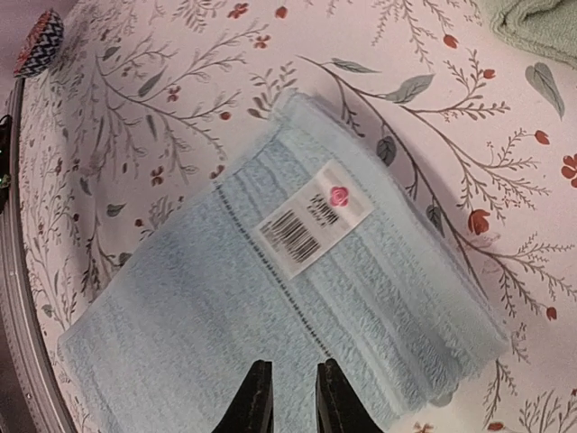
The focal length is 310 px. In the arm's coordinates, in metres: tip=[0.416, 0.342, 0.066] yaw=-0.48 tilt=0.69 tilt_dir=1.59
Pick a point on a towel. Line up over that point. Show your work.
Towel: pixel (205, 301)
Spot straight below the gripper: (294, 371)
Offset right in the image ~ -0.070 m
Offset up in the image ~ 0.015 m
Image right, in the arm's axes = (cos(yaw), sin(yaw)) = (cos(-0.48), sin(-0.48)) = (0.887, -0.462)
Image up, in the arm's axes = (-sin(yaw), cos(yaw)) = (0.462, 0.887)
Move = offset right * image right + offset up * image up = -0.070 * (0.887, -0.462) + 0.015 * (0.462, 0.887) = (-0.055, 0.046) m
Goal = tip + move = (0.416, 0.342) + (-0.055, 0.046) = (0.361, 0.388) m
Length of the move = sqrt((-0.055)**2 + 0.046**2) = 0.072 m
Lined up to begin with (within 0.02 m)? 0.072 >= 0.02, so no
